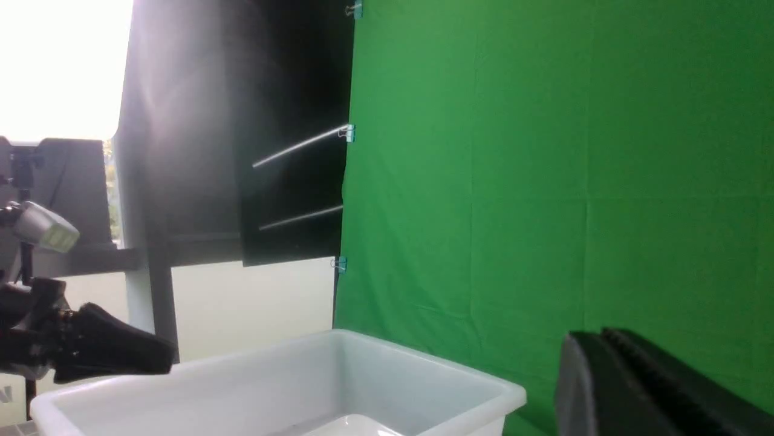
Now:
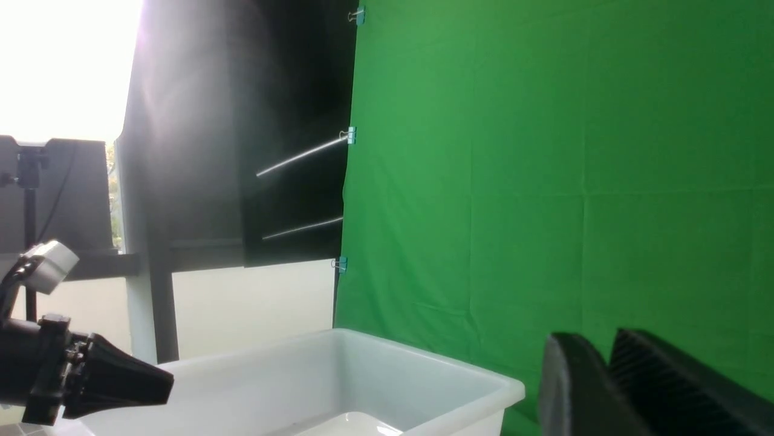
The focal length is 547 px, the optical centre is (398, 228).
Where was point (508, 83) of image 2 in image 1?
[510, 83]
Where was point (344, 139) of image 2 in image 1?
[343, 134]
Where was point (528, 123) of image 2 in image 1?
[530, 124]
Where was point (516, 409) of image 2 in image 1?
[519, 414]
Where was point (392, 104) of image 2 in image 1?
[391, 102]
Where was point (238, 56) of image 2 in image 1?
[235, 50]
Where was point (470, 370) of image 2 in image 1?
[471, 374]
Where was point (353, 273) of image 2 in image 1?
[353, 273]
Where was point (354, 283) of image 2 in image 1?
[354, 283]
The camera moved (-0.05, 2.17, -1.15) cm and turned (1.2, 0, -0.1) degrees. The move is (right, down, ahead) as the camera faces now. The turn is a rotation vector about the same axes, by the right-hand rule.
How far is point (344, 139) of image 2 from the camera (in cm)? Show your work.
In image 1: (343, 134)
Lens distortion: small
With the camera's turn undone = (343, 134) rotated by (-1.2, 0, 0.1) degrees = (343, 146)
Shift in y = 146 - 139 = 7 px, too small to triangulate
Estimated depth: about 112.6 cm
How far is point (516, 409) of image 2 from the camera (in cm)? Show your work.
In image 1: (519, 414)
Lens distortion: small
With the camera's turn undone = (519, 414) rotated by (-1.2, 0, 0.1) degrees = (520, 427)
Shift in y = 427 - 409 = 18 px
Pixels from centre = 427 - 228 = 199 px
Depth = (focal length * move down - pixels from centre * move ahead) / shift = (547 * 2.17 - 199 * (-1.15)) / 18 = (1186.99 - (-228.85)) / 18 = 1415.84 / 18 = 78.7 cm
